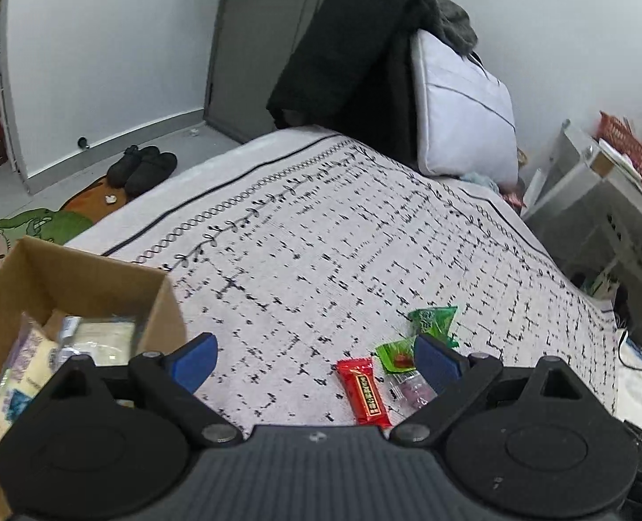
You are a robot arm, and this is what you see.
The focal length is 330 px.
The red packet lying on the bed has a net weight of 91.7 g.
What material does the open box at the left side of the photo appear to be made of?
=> Brown cardboard.
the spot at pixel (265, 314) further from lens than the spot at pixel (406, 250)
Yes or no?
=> No
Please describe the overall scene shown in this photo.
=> The photo shows a bedroom viewed from above a black gripper with blue fingertips. A bed with a black-and-white patterned cover holds red and green packets, an open box, a white pillow and some dark fabric. A pair of dark shoes rests on a mat on the floor, and a white piece of furniture stands at the right.
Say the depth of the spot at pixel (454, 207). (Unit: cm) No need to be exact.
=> 50 cm
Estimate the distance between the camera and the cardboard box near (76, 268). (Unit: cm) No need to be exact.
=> 20 cm
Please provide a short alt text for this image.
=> A robotic gripper is positioned over a bed with a patterned cover, on which snack packets and an open box rest.
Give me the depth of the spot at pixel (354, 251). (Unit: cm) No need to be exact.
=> 39 cm
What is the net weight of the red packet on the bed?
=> The net weight of the red packet is 91.7 g.
